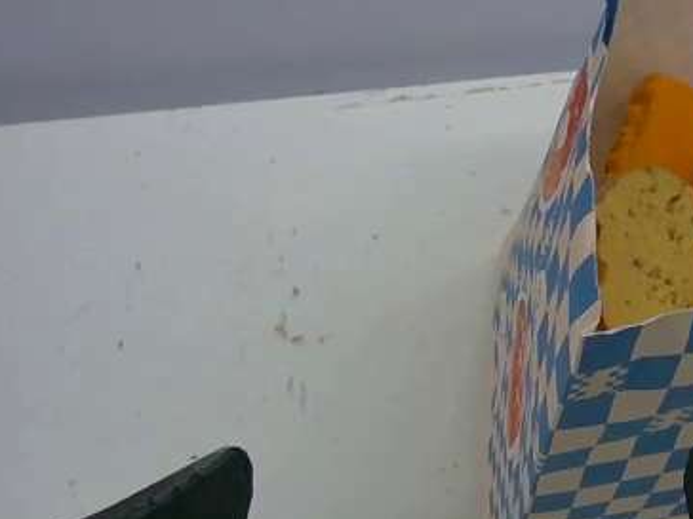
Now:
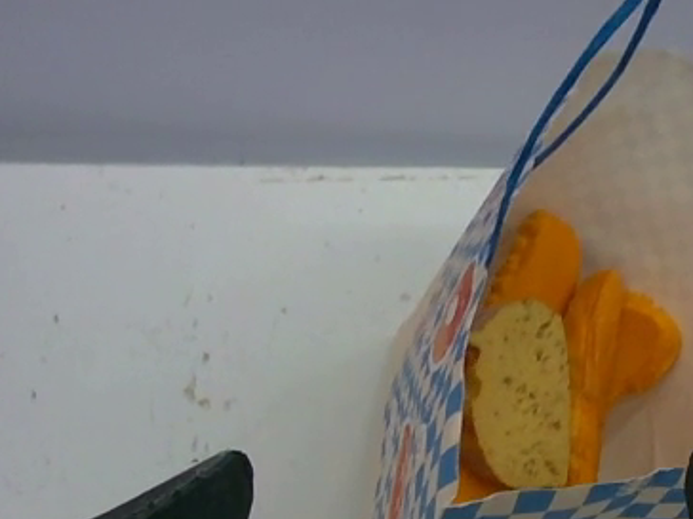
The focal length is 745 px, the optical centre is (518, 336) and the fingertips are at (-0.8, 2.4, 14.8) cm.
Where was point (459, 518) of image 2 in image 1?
[606, 359]
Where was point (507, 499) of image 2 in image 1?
[677, 324]
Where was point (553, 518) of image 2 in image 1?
out of view
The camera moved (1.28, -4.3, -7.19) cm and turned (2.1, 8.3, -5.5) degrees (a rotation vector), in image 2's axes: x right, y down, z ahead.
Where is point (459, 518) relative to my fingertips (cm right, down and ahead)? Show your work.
Match in image 1: (606, 359)
Lens distortion: small
Without the rotation = (606, 359) rotated by (-2.1, -8.3, 5.5) degrees = (494, 389)
Disparity in y = 389 - 518 = -129 px
Pixels from centre = 389 - 336 = 53 px
Depth = (focal length × move down - pixels from centre × move ahead) / disparity = (745 × (-4.3) - 53 × (-7.19)) / (-129) = (-3203.5 - (-381.07)) / (-129) = -2822.43 / (-129) = 21.9 cm
Right of the camera = (x - centre x) × depth / focal length = (459 - 518) × 21.9 / 745 = -1.7 cm
Down from the camera = (y - centre y) × depth / focal length = (518 - 336) × 21.9 / 745 = 5.4 cm
From the fingertips = (right, down, depth) - fingertips = (-1.7, 5.4, 21.9) - (-0.8, 2.4, 14.8) = (-0.9, 3.0, 7.1) cm
Between the fingers? no
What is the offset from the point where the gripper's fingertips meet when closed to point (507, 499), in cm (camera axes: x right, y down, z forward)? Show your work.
Match in image 1: (677, 324)
Lens distortion: small
Without the rotation = (677, 324) rotated by (-2.1, -8.3, 5.5) degrees = (566, 361)
Disparity in y = 361 - 499 = -138 px
Pixels from centre = 361 - 336 = 25 px
Depth = (focal length × move down - pixels from centre × move ahead) / disparity = (745 × (-4.3) - 25 × (-7.19)) / (-138) = (-3203.5 - (-179.75)) / (-138) = -3023.75 / (-138) = 21.9 cm
Right of the camera = (x - centre x) × depth / focal length = (507 - 518) × 21.9 / 745 = -0.3 cm
Down from the camera = (y - centre y) × depth / focal length = (499 - 336) × 21.9 / 745 = 4.8 cm
From the fingertips = (right, down, depth) - fingertips = (-0.3, 4.8, 21.9) - (-0.8, 2.4, 14.8) = (0.5, 2.4, 7.1) cm
Between the fingers? no
